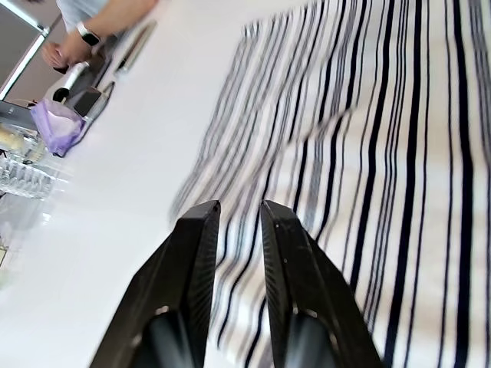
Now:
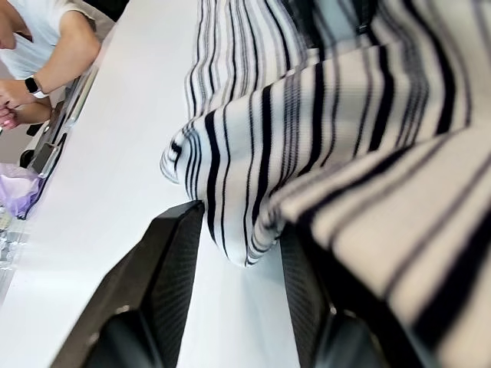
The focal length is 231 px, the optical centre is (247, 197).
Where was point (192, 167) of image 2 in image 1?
moved
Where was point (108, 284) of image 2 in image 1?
on the gripper
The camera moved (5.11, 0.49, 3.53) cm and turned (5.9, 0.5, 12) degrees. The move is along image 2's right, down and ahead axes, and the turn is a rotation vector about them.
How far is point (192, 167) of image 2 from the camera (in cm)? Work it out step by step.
Same point in image 1: it moved, so can't triangulate
Depth by eye ≈ 10.2 cm
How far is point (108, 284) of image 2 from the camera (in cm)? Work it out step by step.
Same point in image 1: it moves with the camera, so can't triangulate
Depth by eye ≈ 5.7 cm
